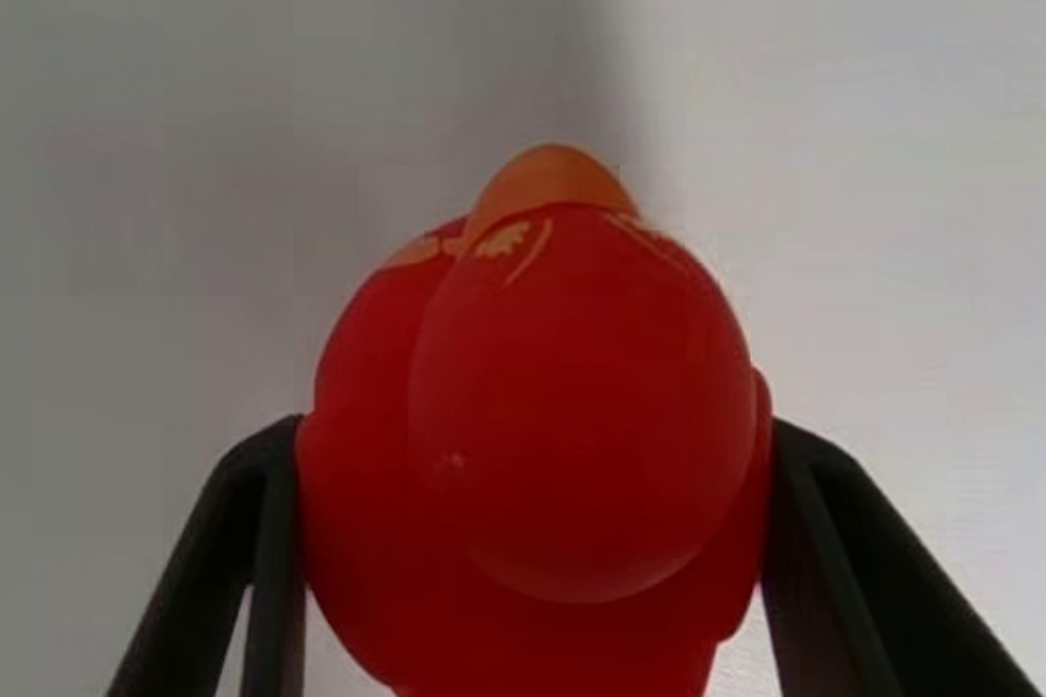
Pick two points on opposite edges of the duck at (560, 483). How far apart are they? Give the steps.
Actual size: about 4.9 cm
Edge pixels: (361, 666), (737, 322)
Apparent size = sqrt((737 - 361)^2 + (666 - 322)^2) = 510 px
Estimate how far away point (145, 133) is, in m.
0.143
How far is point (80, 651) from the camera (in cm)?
15.1
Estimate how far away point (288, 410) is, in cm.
15.0
